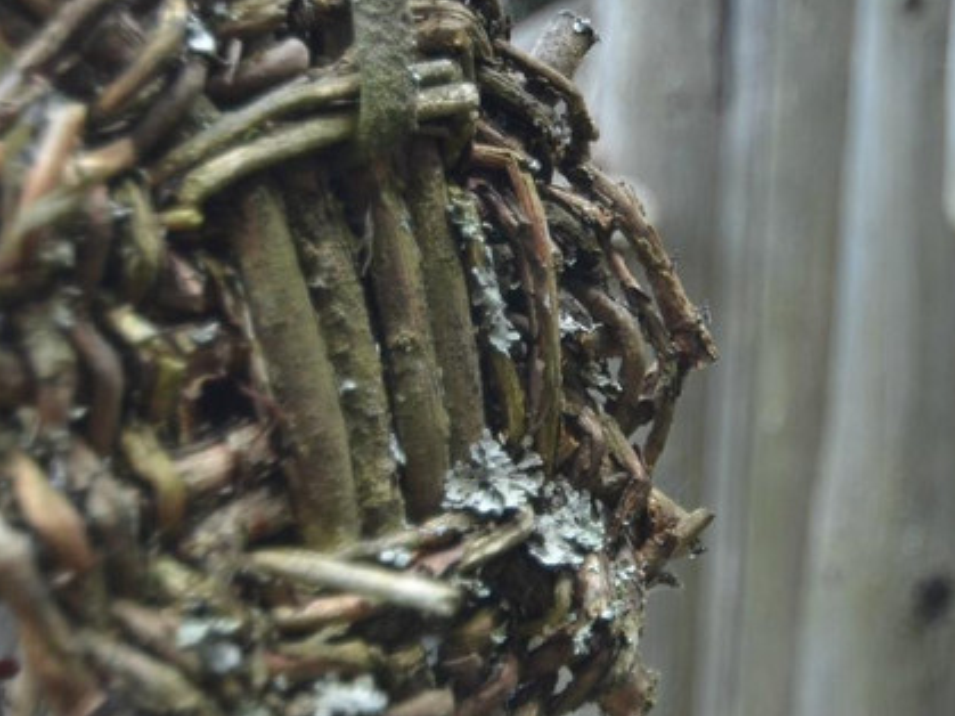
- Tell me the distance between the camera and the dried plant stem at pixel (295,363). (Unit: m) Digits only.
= 0.401
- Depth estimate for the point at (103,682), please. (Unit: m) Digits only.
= 0.382
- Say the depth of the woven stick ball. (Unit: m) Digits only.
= 0.399
